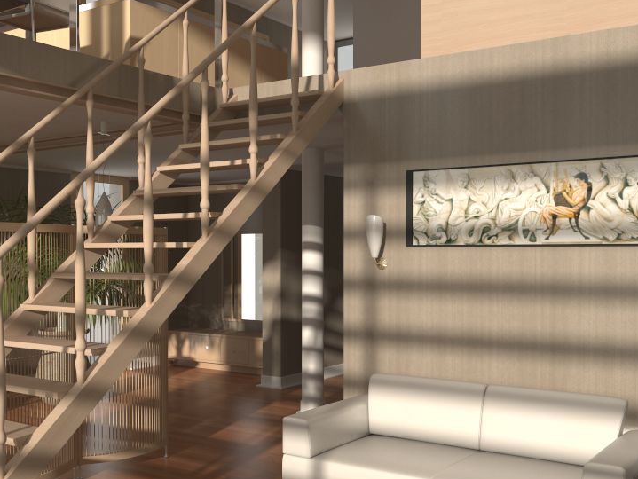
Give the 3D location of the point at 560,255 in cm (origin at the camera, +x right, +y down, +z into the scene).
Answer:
(138, 9, 455)

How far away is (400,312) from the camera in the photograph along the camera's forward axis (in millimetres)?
5107

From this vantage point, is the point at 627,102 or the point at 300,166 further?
the point at 300,166

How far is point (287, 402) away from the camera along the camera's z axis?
25.1 ft

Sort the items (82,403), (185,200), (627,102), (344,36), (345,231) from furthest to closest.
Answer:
1. (344,36)
2. (185,200)
3. (345,231)
4. (627,102)
5. (82,403)

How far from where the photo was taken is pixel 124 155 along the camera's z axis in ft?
24.8

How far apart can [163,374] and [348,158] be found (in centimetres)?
199

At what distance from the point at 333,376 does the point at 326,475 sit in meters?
5.15

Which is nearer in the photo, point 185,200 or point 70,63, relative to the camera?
point 70,63

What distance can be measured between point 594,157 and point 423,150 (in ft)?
3.45

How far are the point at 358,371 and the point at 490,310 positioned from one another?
3.37ft

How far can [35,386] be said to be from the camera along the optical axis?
362 centimetres

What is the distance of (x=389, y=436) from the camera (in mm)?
4573

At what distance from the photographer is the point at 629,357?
433 centimetres

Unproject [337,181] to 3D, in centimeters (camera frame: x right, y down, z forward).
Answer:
(22, -69, 943)

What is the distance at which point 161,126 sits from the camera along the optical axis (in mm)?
6223

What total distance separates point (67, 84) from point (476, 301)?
281 cm

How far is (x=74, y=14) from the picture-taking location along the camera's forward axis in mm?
4836

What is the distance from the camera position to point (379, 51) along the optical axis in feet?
30.8

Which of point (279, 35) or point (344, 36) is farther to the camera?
point (344, 36)

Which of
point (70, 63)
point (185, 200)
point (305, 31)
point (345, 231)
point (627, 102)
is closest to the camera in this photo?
point (627, 102)

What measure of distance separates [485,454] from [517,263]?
116 cm

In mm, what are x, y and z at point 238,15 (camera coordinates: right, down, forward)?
(-1184, -3275, 11590)
